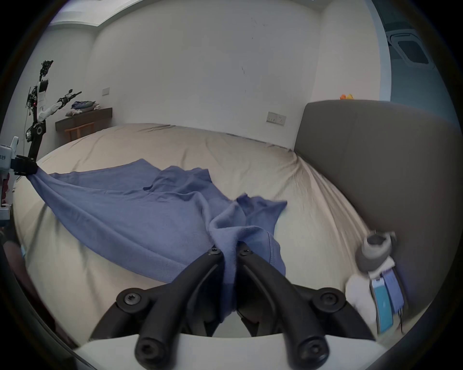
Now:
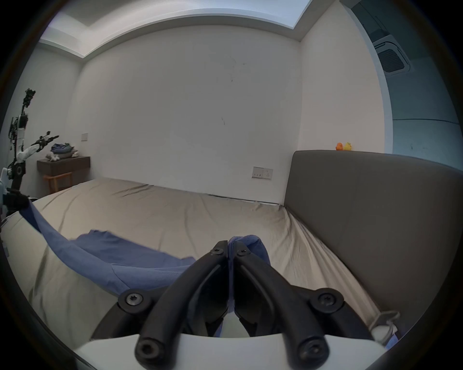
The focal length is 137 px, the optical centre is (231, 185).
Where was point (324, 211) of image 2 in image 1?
[326, 148]
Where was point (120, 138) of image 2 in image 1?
[144, 87]
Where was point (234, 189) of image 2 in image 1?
[249, 130]
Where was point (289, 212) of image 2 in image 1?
[297, 154]
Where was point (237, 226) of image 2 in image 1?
[250, 151]
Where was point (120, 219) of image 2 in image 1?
[150, 142]
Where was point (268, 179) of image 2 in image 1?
[280, 125]
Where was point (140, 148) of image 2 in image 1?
[164, 93]
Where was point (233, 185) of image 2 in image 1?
[248, 126]
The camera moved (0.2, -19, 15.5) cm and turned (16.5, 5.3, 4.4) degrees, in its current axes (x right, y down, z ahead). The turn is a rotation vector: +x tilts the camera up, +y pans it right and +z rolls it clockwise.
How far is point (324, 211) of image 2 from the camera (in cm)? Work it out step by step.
Match in image 1: (326, 148)
Lens distortion: too large to triangulate
Depth ≈ 61.0 cm
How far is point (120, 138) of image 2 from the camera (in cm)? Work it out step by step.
Match in image 1: (144, 87)
Lens distortion: too large to triangulate
Depth ≈ 101.4 cm
